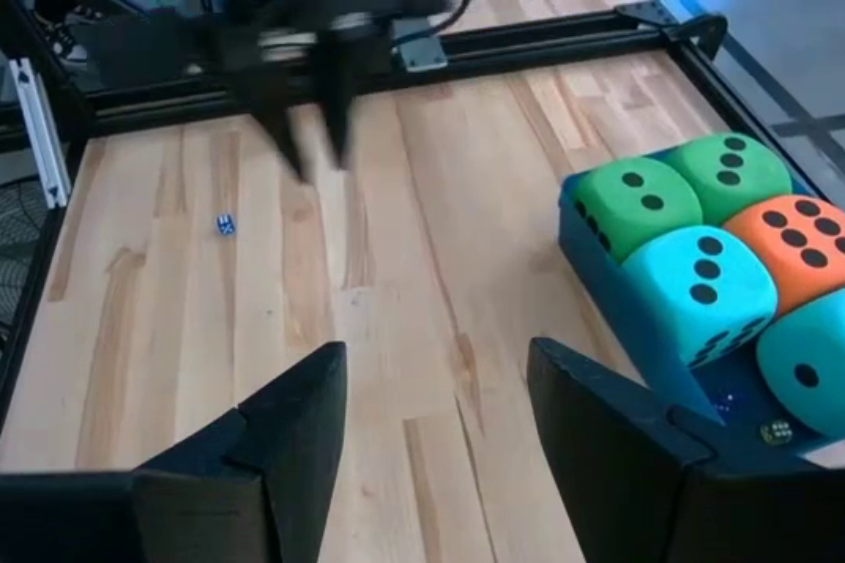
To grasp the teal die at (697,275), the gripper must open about 85 millimeters.
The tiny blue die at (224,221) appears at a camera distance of 520 millimeters.
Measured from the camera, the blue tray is 380 millimeters away.
